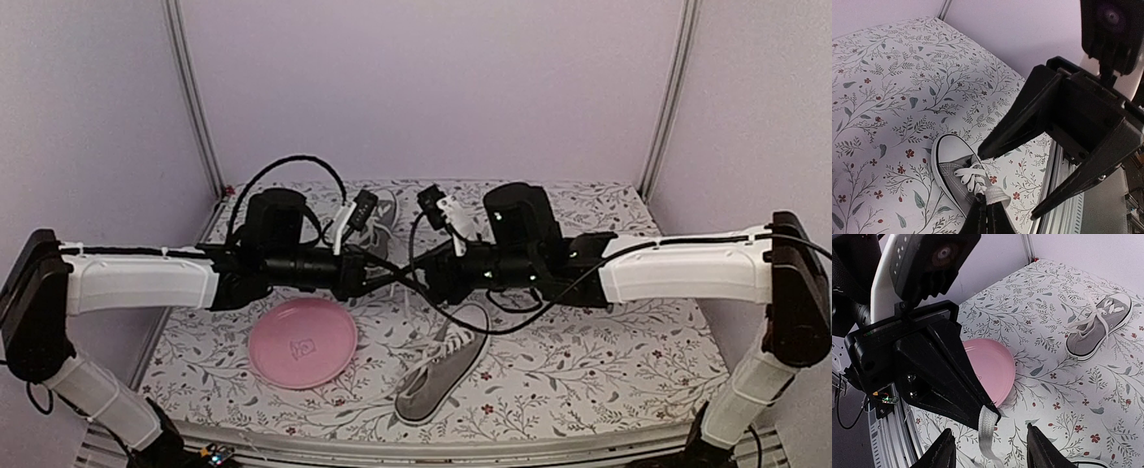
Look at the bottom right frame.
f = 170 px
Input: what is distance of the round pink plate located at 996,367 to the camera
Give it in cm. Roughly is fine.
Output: 36 cm.
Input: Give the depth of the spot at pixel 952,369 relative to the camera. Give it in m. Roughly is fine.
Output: 0.10 m.
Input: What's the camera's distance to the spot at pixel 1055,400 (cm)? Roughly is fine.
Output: 28 cm.
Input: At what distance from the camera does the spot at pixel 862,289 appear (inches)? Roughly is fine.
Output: 4 in.
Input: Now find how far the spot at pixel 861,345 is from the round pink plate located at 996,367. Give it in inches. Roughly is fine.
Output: 12 in.
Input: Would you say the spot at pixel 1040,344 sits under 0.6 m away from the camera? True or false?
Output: True.
